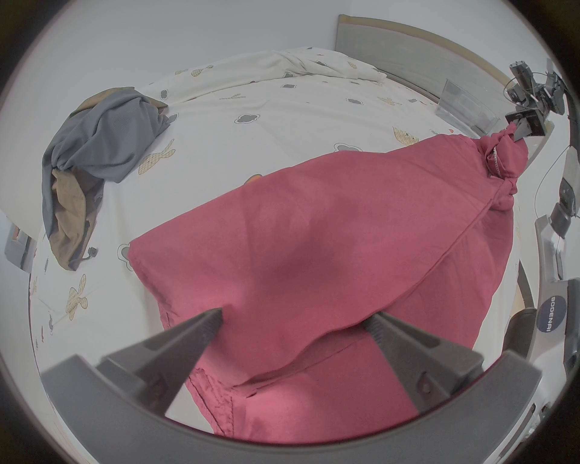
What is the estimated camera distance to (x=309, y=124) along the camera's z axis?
8.91 inches

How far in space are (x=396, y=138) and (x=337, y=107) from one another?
0.469 feet

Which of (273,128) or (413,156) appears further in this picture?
(273,128)

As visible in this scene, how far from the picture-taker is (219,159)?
0.18 meters

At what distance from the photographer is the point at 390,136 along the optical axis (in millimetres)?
221

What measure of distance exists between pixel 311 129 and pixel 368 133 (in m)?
0.10

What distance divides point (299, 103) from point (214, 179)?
10.36 inches

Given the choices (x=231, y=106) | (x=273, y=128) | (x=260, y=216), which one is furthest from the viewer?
(x=231, y=106)

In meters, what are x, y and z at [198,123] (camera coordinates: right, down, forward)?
(-0.183, -0.220, 0.246)

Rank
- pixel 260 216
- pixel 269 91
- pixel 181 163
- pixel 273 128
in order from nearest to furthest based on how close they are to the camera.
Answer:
pixel 260 216, pixel 181 163, pixel 273 128, pixel 269 91

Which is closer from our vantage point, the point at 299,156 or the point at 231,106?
the point at 299,156

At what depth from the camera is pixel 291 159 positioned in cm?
18.1

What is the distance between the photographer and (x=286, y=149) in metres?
0.19

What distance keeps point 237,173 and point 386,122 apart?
12.34 inches

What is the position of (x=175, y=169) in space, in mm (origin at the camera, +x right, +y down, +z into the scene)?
(-158, -88, 179)

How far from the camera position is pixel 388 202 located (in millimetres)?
134

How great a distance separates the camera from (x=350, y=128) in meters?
0.22

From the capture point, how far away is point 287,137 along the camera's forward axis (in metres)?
0.20

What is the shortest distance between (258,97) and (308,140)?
0.24 metres

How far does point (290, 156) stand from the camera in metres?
0.18

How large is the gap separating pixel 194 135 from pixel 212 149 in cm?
8.2

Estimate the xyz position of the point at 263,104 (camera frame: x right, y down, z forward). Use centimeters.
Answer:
(-5.5, -27.4, 27.3)

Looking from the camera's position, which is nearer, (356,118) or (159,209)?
(159,209)
